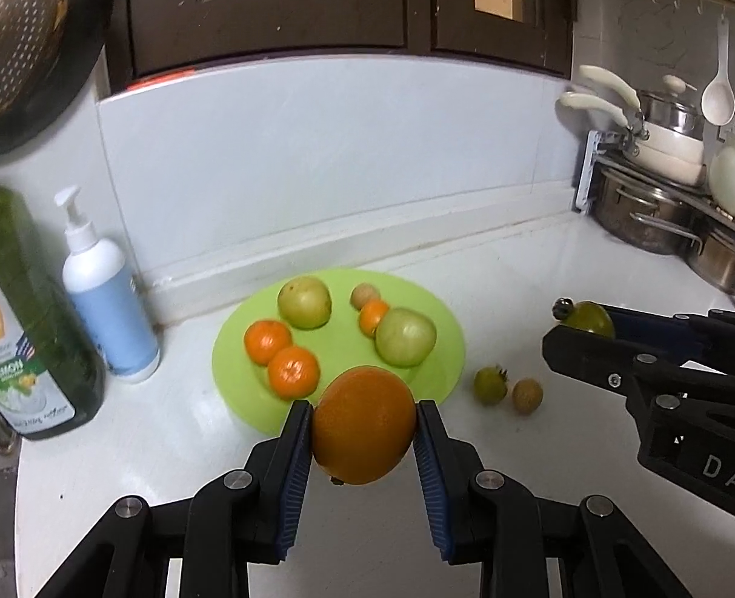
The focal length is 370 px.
From the camera's point of view, how much farther is the point at <374, 329> than the point at <512, 505> in cm? Return JSON.
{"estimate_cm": 26.4}
the camera and the point at <254, 42> less than 20 centimetres apart? Return JSON.
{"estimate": false}
Depth estimate for the point at <133, 346>, please. Give it in cm. Return JSON.
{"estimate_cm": 28.2}
Of the point at <415, 369> and the point at <436, 10>, which lies nearer to the camera? Return JSON.
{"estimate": "point at <415, 369>"}
What depth does the camera see the point at <220, 171> at in cm? Return JSON.
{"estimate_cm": 33.7}
Please compute the straight-line distance between the point at <220, 171> and the point at <254, 42>. Give it in cm. Return JSON.
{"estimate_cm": 16.5}
